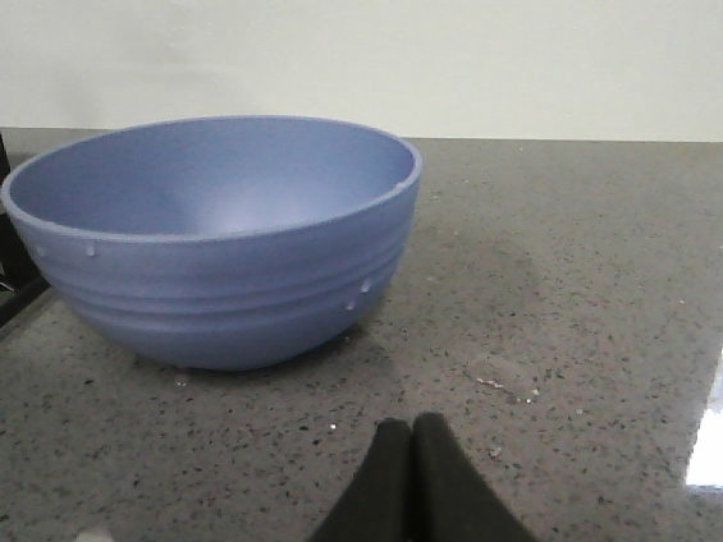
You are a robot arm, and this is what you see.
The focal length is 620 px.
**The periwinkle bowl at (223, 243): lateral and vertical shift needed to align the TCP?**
53 mm left / 23 mm up

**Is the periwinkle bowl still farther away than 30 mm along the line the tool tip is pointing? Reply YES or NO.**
YES

